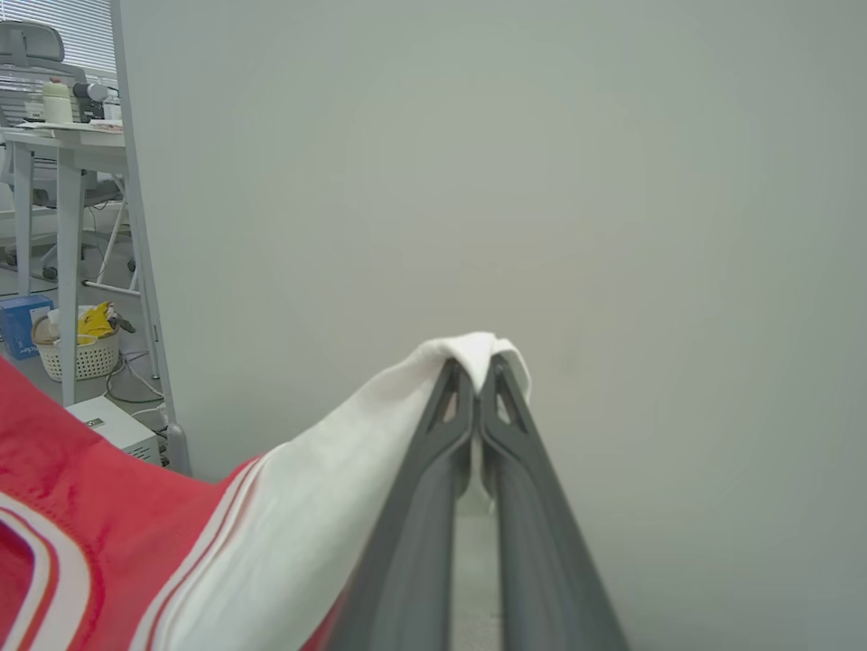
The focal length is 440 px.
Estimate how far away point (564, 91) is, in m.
0.443
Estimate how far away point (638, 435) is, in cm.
51.9
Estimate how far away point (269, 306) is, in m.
0.690
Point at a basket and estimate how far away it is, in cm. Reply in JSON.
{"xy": [97, 351], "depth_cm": 142.5}
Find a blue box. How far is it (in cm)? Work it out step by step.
Location: (17, 310)
Edges: (22, 296), (34, 356)
Size in the image = √((34 - 22)² + (356 - 296)²) = 61 px
Physical size ≈ 21.5 cm
Distance from the camera = focal length · physical size / size in the image = 440 · 21.5 / 61 = 155.1 cm
